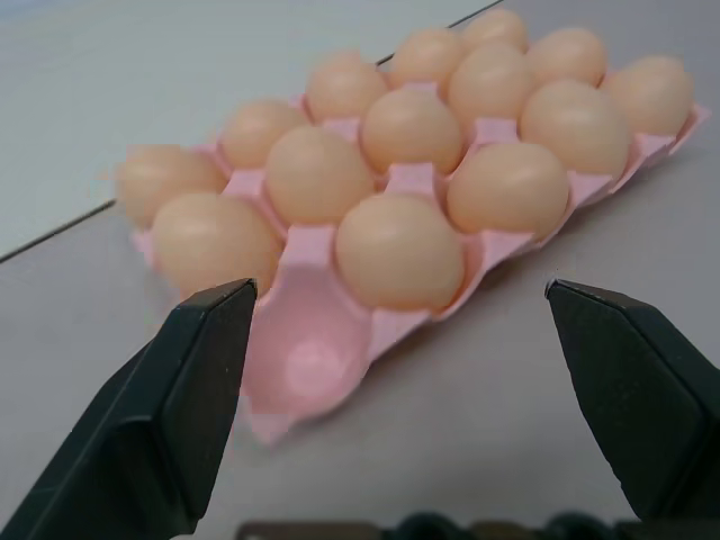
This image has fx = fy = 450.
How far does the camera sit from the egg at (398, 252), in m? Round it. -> 0.13 metres
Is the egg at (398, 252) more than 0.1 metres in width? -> No
